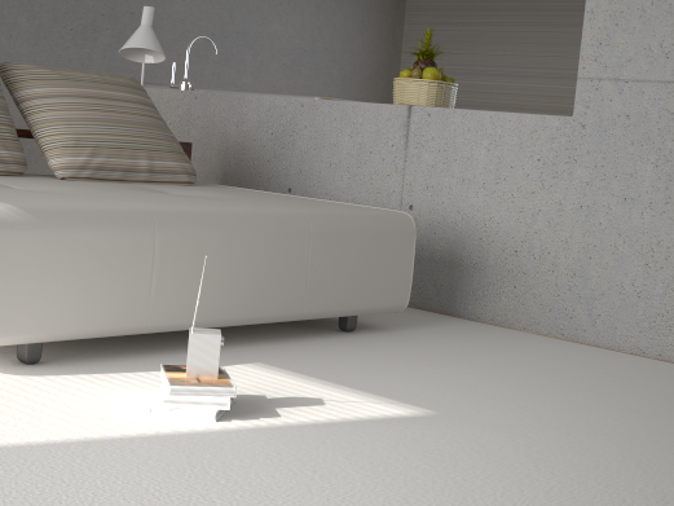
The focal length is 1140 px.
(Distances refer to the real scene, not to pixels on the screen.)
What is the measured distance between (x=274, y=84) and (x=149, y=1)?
149 centimetres

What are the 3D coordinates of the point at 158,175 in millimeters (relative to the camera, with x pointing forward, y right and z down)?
(5358, -831, -362)

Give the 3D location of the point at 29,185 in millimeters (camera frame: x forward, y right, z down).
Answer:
(4537, -1210, -265)

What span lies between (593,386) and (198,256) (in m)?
1.51

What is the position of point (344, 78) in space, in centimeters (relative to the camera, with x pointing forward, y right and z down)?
(1044, 7, -160)

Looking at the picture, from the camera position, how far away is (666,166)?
4855 mm

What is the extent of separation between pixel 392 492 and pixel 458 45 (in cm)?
830

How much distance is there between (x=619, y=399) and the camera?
3988 mm

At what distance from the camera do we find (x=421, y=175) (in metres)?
5.73

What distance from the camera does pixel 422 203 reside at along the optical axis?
573 cm

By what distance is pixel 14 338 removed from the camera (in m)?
3.54

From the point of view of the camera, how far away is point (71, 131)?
509 cm

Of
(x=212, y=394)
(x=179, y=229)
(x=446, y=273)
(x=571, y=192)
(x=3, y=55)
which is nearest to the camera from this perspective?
(x=212, y=394)

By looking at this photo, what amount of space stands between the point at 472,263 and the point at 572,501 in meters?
2.84

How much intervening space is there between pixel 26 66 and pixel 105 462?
3006mm

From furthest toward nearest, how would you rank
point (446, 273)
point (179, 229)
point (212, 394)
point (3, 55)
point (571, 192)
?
point (3, 55), point (446, 273), point (571, 192), point (179, 229), point (212, 394)

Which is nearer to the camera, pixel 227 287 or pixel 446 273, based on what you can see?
pixel 227 287

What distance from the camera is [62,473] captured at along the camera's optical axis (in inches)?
103

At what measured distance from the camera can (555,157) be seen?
522cm

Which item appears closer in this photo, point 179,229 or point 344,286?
point 179,229

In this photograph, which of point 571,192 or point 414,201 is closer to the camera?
point 571,192

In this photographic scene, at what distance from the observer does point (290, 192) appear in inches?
250

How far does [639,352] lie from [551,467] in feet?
6.80
